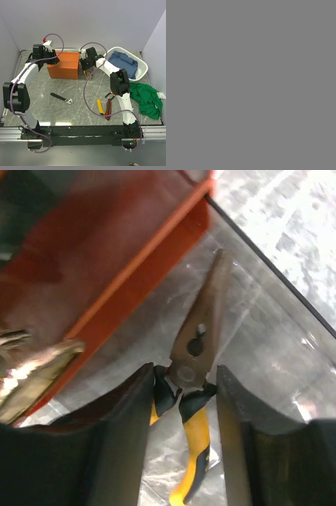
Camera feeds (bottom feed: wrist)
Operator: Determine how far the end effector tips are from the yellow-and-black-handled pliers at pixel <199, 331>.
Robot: Around 2.7 cm, I'd say.
